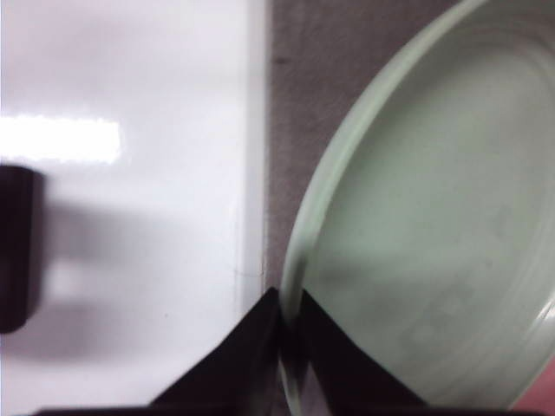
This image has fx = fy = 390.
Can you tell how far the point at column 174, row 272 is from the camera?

Approximately 8.7 inches.

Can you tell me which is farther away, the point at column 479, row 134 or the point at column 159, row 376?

The point at column 159, row 376.

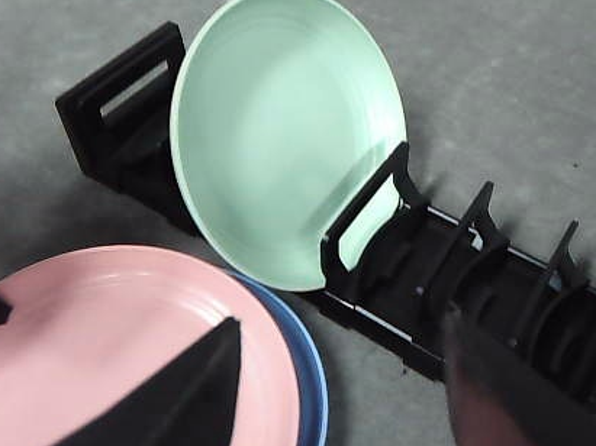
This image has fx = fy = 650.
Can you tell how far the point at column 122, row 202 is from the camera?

Approximately 20.2 inches.

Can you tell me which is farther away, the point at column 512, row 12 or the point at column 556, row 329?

The point at column 512, row 12.

